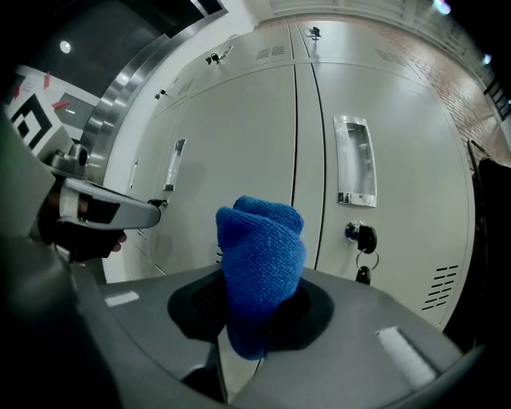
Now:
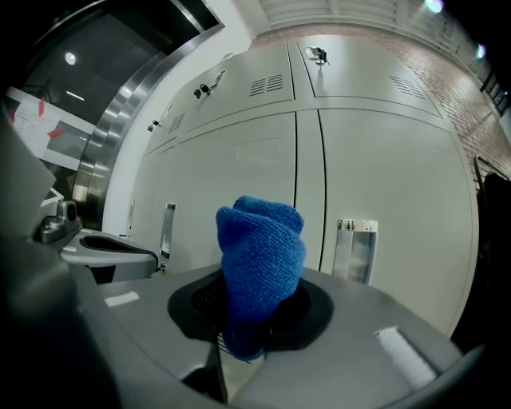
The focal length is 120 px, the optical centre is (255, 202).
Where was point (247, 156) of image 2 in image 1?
[256, 91]
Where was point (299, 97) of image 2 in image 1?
[297, 57]
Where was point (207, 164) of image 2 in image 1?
[219, 103]
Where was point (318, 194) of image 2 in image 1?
[313, 104]
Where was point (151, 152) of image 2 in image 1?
[157, 116]
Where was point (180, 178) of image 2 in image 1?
[191, 120]
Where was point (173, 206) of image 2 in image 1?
[183, 142]
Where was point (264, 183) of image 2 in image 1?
[270, 103]
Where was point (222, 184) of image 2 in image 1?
[233, 111]
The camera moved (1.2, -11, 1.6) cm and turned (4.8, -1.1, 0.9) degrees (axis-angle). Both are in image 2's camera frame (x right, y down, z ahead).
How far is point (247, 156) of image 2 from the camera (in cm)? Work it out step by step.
In image 1: (256, 91)
Lens distortion: too large to triangulate
Depth by eye ≈ 15.9 cm
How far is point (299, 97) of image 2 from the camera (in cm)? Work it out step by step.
In image 1: (297, 57)
Lens distortion: too large to triangulate
Depth by eye ≈ 14.7 cm
